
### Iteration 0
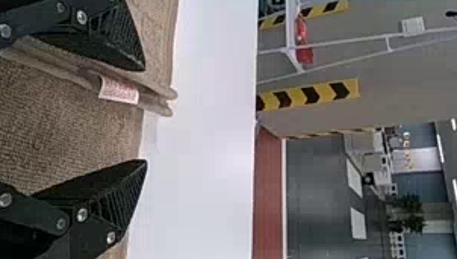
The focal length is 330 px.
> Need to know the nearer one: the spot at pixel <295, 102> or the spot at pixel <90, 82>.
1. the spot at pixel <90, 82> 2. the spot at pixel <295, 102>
1
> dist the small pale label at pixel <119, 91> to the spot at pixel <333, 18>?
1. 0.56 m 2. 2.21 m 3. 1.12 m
2

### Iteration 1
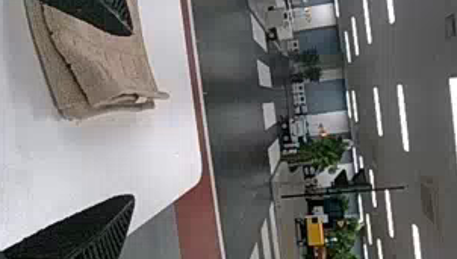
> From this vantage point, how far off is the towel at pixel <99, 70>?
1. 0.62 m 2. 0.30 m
2
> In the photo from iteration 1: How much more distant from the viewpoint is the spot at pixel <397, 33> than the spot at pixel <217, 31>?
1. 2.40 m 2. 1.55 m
2
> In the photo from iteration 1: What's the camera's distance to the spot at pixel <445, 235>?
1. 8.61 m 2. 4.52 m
2

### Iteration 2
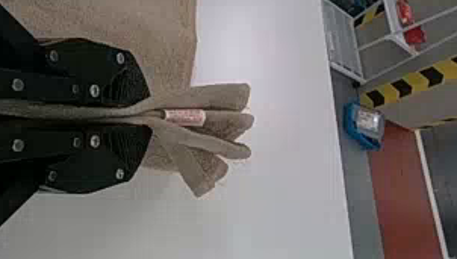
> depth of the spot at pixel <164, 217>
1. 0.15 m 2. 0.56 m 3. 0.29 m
3
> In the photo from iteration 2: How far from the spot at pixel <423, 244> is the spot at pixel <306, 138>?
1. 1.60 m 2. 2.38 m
2
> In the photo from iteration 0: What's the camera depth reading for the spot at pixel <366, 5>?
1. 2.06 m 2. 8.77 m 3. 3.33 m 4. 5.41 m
1
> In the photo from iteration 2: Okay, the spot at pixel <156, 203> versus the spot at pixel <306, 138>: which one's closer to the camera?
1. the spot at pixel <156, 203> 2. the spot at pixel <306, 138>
1
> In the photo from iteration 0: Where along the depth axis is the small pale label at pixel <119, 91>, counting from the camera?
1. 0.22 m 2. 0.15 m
1
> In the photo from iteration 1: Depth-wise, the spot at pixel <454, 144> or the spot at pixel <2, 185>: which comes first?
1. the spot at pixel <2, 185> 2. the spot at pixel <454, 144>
1
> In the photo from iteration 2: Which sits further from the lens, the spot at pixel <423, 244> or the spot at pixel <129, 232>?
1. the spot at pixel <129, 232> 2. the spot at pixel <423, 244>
2
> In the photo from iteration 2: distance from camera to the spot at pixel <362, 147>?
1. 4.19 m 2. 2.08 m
2
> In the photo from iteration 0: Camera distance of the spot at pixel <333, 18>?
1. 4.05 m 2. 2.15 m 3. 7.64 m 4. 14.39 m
2
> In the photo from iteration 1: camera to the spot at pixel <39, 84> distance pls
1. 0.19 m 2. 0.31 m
2
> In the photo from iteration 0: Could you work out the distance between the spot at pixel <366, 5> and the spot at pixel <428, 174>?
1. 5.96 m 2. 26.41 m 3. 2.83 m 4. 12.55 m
4
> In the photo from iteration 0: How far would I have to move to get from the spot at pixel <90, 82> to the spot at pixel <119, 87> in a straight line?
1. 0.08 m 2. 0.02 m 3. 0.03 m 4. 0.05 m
2
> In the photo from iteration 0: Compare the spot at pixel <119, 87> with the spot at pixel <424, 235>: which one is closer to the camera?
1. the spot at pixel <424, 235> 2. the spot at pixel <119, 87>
2
